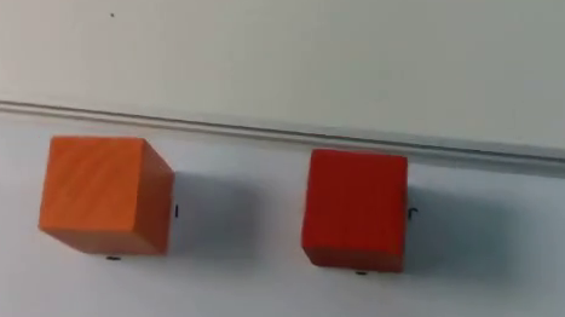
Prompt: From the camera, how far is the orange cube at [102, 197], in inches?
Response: Roughly 14.3 inches.

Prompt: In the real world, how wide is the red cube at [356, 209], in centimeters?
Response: Roughly 4.9 centimeters.

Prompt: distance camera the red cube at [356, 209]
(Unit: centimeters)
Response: Roughly 34.8 centimeters.

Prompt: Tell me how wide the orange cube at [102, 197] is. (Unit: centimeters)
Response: Roughly 6.8 centimeters.

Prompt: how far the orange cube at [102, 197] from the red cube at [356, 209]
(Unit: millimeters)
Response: Roughly 126 millimeters.

